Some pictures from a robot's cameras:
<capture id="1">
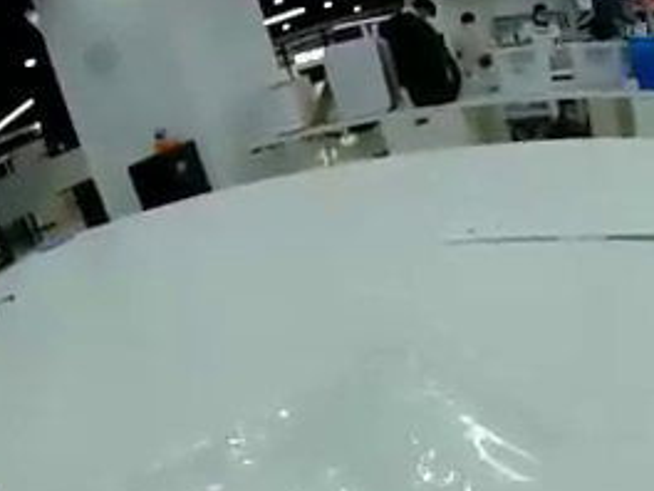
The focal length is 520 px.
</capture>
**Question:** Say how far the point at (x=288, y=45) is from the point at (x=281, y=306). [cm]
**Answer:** 515.8 cm

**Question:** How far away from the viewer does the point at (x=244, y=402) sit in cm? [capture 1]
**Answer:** 35.6 cm

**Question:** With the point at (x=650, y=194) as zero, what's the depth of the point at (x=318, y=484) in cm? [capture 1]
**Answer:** -32.6 cm

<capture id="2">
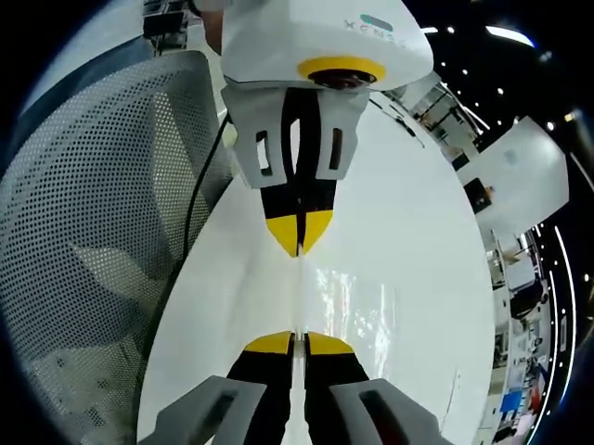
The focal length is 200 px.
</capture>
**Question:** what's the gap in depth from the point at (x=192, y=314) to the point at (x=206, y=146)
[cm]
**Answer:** 3.2 cm

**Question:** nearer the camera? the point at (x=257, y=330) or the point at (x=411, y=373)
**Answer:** The point at (x=257, y=330)

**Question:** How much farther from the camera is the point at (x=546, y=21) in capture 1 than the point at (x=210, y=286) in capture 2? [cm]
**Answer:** 499.5 cm

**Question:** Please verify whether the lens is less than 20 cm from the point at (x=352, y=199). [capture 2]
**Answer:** No

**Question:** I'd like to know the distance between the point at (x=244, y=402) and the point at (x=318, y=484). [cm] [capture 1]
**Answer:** 11.5 cm

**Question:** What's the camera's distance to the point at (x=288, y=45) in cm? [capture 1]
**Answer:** 517.6 cm

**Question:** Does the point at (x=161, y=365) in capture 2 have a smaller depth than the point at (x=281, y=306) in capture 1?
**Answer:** Yes

